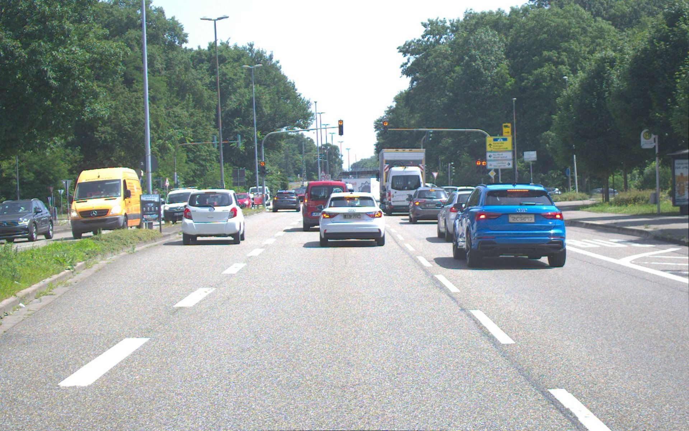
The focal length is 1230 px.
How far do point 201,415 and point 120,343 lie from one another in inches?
162

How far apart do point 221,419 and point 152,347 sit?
12.1ft

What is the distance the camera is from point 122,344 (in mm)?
11871

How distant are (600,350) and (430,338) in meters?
1.81

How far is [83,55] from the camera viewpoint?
61020 mm

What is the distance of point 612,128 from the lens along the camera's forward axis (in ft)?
207

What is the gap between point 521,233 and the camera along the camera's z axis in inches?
875

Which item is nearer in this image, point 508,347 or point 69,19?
point 508,347

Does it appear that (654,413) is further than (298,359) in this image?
No

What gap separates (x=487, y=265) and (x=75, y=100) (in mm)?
47019

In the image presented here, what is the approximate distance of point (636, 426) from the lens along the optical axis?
25.3 ft

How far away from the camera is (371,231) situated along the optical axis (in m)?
31.7

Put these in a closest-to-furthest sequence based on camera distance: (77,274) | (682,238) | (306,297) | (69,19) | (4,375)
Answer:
1. (4,375)
2. (306,297)
3. (77,274)
4. (682,238)
5. (69,19)

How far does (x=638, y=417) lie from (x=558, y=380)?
1.63 m

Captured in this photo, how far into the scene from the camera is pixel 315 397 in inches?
353

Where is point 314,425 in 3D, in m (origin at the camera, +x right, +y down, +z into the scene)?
(-0.18, 1.38, 7.99)

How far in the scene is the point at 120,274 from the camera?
2180cm

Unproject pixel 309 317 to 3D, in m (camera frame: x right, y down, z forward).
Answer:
(-0.38, 1.23, 14.40)

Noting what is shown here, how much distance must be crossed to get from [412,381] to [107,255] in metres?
17.1

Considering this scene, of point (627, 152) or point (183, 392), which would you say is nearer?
point (183, 392)

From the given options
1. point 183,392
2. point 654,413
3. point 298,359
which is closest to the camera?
point 654,413

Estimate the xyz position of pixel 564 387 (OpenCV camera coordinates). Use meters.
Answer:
(1.69, 1.33, 9.35)

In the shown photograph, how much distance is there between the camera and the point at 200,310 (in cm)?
1527
